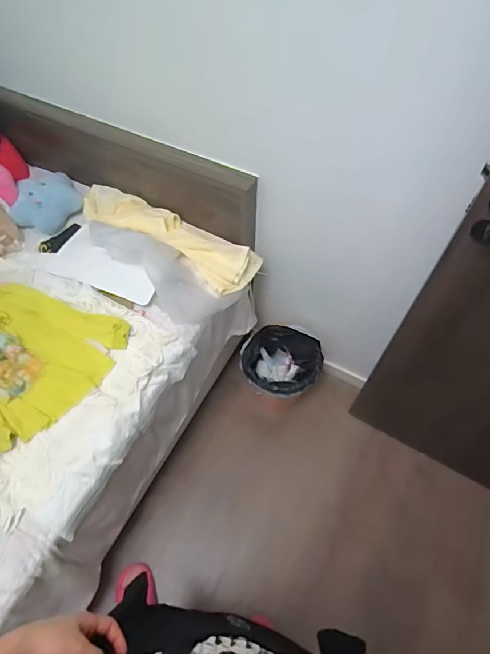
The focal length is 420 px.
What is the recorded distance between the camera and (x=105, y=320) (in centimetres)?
109.1

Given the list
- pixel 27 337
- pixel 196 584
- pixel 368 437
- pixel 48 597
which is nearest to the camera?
pixel 48 597

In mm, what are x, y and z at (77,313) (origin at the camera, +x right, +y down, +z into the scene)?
(-437, -35, 1093)

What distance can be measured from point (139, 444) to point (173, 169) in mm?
724

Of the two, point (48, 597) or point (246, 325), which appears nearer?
point (48, 597)

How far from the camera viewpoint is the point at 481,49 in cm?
98.9

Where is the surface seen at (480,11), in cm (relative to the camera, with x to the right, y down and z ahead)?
(54.4, -73.0, 96.8)

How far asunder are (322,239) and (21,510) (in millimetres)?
1120

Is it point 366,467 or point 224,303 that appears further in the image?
point 366,467

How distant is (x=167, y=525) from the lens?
134.7 centimetres

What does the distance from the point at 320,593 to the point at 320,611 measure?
0.05 m

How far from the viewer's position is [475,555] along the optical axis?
1.27m

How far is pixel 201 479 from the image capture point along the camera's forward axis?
141.2 centimetres

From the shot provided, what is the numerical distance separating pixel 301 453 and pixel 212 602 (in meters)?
0.54

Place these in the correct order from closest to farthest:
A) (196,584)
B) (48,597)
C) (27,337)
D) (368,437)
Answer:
1. (48,597)
2. (27,337)
3. (196,584)
4. (368,437)

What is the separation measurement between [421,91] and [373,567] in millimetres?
1365

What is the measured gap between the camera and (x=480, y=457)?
117.3 cm

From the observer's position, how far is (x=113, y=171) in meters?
1.19

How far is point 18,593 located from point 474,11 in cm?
161.9

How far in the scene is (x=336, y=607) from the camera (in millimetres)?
1244

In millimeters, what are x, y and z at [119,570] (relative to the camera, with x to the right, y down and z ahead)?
(-385, 742, 1277)

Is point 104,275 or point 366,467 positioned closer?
point 104,275

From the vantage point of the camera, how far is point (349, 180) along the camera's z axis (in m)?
1.27
